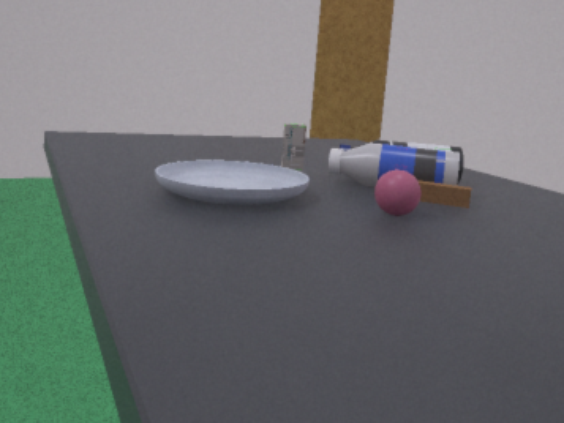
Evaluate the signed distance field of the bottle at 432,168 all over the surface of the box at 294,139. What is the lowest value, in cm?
3.4

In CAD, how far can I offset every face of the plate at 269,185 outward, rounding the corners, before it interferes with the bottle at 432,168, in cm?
5.5

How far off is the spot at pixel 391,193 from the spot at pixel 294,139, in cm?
19.4

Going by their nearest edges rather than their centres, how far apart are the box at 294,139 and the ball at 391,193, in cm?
15.6

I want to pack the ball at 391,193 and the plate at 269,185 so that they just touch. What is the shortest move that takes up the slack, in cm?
6.6

